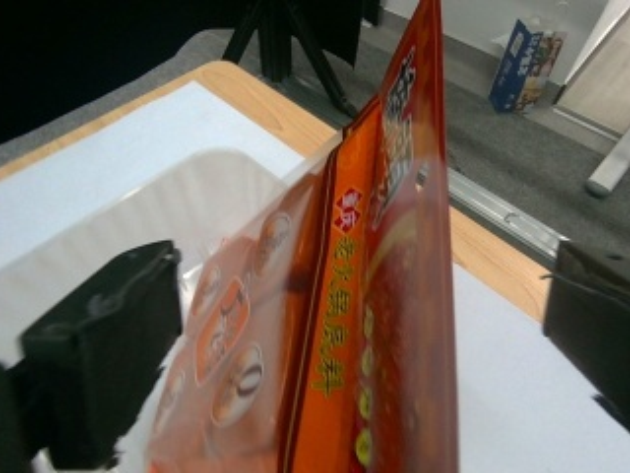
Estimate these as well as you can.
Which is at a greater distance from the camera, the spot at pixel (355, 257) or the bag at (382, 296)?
The spot at pixel (355, 257) is further.

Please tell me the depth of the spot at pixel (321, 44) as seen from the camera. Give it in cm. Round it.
Maybe 137 cm.

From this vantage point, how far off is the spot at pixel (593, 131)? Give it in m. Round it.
Depth: 1.39 m.

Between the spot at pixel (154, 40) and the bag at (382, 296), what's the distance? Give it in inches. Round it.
It's about 54 in.

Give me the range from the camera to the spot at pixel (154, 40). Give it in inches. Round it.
Somewhere near 50 in.

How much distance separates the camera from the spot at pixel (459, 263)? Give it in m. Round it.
0.35 m.

